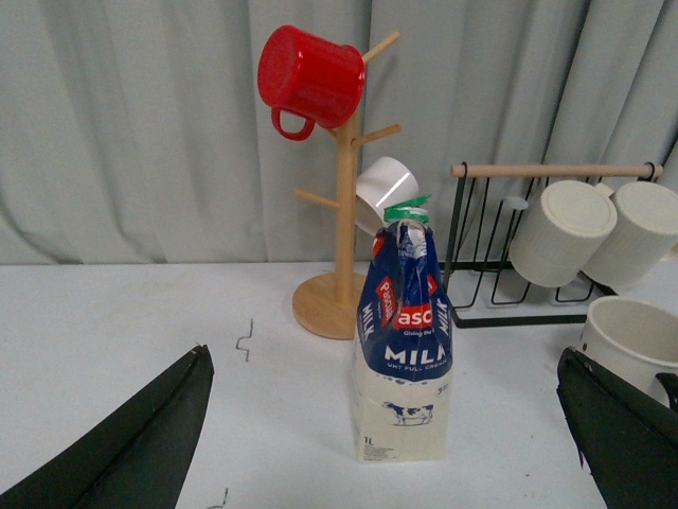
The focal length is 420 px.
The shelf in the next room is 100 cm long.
Say the depth of pixel (x=245, y=60). (Unit: cm) Roughly is fine. Format: JSON
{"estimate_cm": 45}
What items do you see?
Milk carton, mug tree, red mug, white cups, black rack, curtains
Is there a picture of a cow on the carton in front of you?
Yes, there is a cow printed on the lower part of the carton.
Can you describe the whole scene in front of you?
I'm looking at a white tabletop with a blue and white milk carton standing near the middle. Behind it is a wooden mug tree holding a red mug and a white mug, and to the right there is a black rack with white cups, plus another white cup on the table. Pale curtains hang in the background, and my two dark gripper fingers show at the lower left and right.
Which sits further from the lens, the milk near (x=403, y=344) or pixel (x=172, y=283)? Format: JSON
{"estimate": "pixel (x=172, y=283)"}
What depth does the camera see pixel (x=300, y=180) at? (Unit: cm) Roughly is fine. Format: JSON
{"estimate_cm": 52}
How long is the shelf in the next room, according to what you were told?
The shelf in the next room is 100 cm long.
